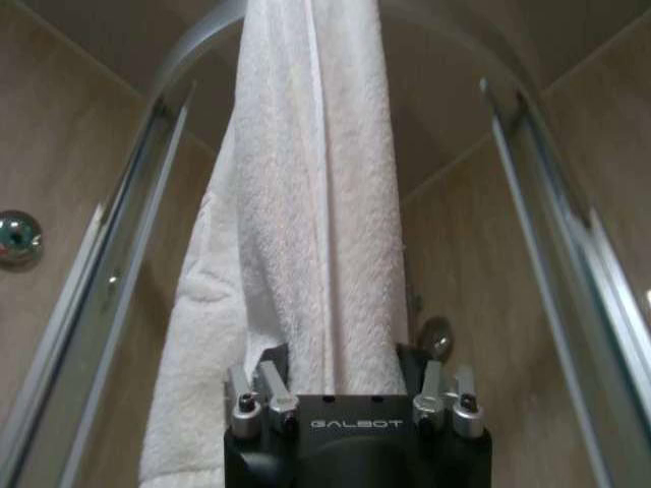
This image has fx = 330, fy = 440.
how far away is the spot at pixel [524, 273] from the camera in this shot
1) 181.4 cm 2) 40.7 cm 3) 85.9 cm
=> 3
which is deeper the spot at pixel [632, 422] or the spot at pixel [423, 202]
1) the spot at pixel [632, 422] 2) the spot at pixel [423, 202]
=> 2
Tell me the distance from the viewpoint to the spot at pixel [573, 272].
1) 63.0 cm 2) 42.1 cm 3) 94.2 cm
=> 2
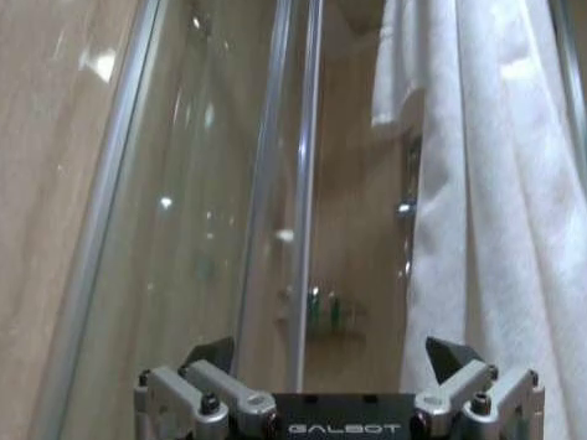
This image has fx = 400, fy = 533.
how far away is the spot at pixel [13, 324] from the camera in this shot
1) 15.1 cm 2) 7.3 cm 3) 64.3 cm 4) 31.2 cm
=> 3
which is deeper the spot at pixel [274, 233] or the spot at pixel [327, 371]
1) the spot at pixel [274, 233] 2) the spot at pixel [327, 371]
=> 2
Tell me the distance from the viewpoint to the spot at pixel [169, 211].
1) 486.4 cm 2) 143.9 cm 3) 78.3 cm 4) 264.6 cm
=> 3
